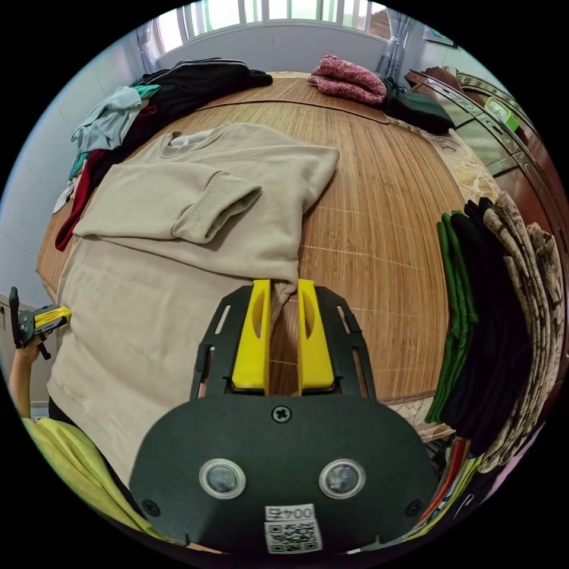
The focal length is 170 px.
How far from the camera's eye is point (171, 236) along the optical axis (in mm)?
185

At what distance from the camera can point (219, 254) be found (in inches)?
7.22

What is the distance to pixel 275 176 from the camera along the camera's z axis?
207 millimetres

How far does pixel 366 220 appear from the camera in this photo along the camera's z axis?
0.222 metres

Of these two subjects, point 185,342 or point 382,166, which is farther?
point 382,166

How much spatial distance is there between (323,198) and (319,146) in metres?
0.113

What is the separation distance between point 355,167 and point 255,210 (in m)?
0.232

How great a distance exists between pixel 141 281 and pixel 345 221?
1.040 feet

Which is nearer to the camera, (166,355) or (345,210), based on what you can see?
(166,355)

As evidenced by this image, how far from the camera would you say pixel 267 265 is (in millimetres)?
168

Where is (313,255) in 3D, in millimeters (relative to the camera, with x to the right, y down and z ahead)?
(40, -41, 208)

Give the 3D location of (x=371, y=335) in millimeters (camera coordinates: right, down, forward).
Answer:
(109, 59, 180)

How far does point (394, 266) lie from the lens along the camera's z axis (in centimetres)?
20.4

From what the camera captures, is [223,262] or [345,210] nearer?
[223,262]

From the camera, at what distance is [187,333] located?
17.5cm

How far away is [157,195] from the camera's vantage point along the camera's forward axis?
8.43 inches

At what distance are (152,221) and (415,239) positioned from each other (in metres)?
0.421

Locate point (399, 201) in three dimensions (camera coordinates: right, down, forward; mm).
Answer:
(217, -158, 236)

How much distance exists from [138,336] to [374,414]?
27.2 cm

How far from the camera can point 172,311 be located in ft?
0.601

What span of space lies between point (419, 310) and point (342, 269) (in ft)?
0.438
